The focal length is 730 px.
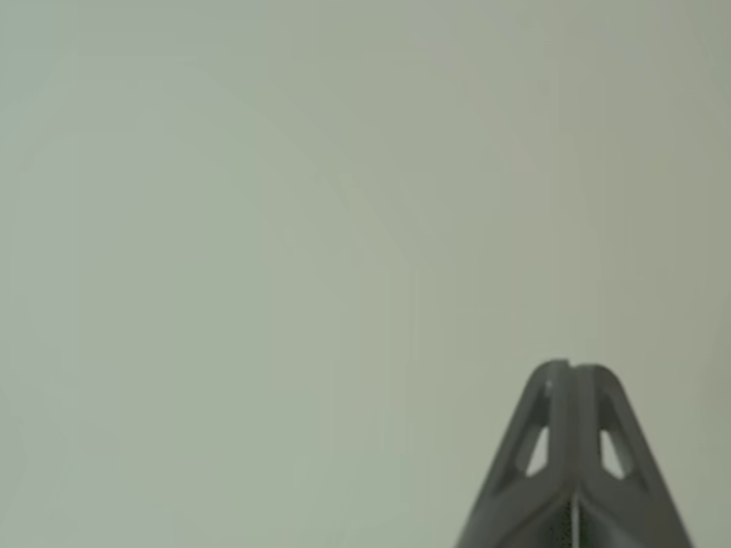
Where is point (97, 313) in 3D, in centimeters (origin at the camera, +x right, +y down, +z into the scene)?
(-23.5, 3.8, 72.8)

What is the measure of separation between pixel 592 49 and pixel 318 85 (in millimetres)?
224

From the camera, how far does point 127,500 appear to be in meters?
0.818

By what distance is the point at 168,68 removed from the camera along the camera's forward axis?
2.078 feet

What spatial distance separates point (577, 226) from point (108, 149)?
39.9cm

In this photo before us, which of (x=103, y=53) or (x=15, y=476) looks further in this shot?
(x=15, y=476)

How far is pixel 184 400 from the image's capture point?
0.756 meters

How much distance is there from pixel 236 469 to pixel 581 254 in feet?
1.371

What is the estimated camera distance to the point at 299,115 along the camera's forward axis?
632 millimetres

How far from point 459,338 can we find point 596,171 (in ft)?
0.676

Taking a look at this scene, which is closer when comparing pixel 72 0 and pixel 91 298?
pixel 72 0

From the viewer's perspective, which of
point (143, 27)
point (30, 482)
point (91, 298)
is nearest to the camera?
point (143, 27)

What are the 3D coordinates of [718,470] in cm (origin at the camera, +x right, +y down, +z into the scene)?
(38.1, 21.6, 71.7)

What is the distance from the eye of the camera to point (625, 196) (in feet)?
2.012

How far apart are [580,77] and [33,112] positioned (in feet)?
1.451

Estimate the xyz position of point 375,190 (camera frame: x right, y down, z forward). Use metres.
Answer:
(0.011, -0.072, 0.648)

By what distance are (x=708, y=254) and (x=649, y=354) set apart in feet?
0.386

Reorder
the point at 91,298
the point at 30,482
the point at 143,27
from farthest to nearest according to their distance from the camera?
1. the point at 30,482
2. the point at 91,298
3. the point at 143,27

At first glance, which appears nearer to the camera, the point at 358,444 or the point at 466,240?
the point at 466,240

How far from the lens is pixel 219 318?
0.715 metres

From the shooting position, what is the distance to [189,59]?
0.628 meters

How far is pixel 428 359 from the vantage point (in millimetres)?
707

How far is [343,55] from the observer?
1.993 feet
